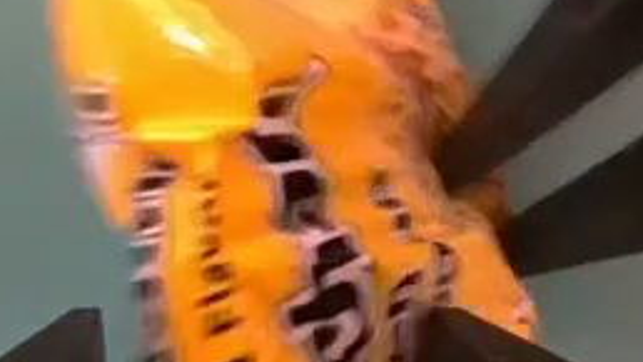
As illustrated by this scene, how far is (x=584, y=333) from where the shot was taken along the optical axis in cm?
19.3

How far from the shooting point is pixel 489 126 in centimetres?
14.4

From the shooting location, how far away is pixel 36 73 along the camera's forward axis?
0.130 meters

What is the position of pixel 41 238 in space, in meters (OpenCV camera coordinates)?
(-0.047, 0.010, 0.129)

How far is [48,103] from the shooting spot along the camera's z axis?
0.429ft

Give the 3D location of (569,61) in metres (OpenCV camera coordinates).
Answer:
(0.039, -0.019, 0.140)

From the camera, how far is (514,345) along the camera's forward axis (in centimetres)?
9.6

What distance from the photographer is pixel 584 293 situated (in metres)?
0.193

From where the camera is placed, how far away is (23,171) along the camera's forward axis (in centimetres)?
12.8

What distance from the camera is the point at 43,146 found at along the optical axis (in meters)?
0.130

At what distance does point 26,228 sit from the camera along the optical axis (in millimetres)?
128

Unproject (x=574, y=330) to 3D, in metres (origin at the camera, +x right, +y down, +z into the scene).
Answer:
(0.056, 0.034, 0.191)
